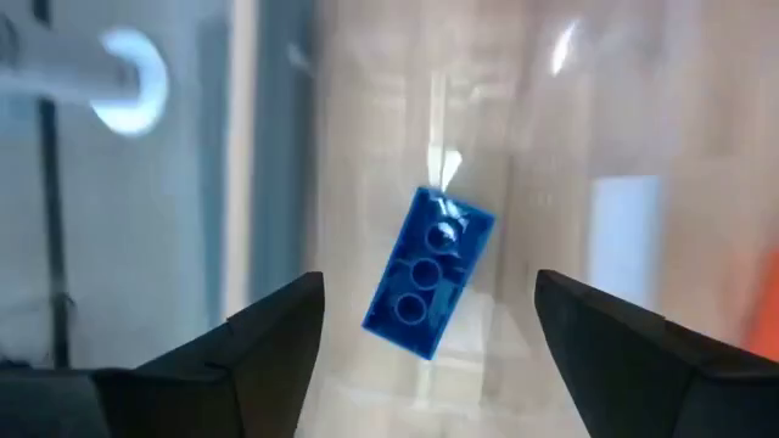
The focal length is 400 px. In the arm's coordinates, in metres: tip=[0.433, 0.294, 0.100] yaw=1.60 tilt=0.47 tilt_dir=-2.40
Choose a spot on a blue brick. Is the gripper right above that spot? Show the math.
Blue brick: pixel (429, 273)
Spot straight below the gripper: (458, 271)
Error right in the picture ≈ -0.012 m
Error up in the picture ≈ -0.002 m
Picture right, in the arm's axes = (cos(yaw), sin(yaw)) = (cos(1.60), sin(1.60)) = (-0.029, 1.000)
Picture up, in the arm's axes = (-sin(yaw), cos(yaw)) = (-1.000, -0.029)
Move = error right * picture right + error up * picture up = -0.012 * (-0.029, 1.000) + (-0.002) * (-1.000, -0.029) = (0.002, -0.012) m
Goal = tip + move = (0.433, 0.294) + (0.002, -0.012) = (0.435, 0.282) m
Distance to move = sqrt(0.002^2 + (-0.012)^2) = 0.012 m
Lined up (within 0.02 m)? 0.012 < 0.02, so yes
